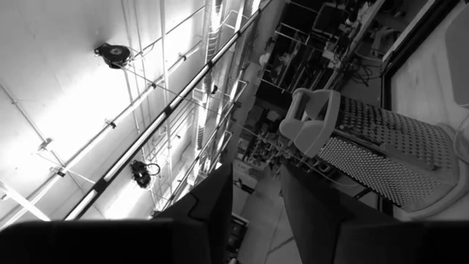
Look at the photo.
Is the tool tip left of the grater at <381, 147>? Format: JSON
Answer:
{"estimate": true}
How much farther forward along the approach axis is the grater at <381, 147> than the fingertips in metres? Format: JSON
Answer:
{"estimate_m": 0.204}
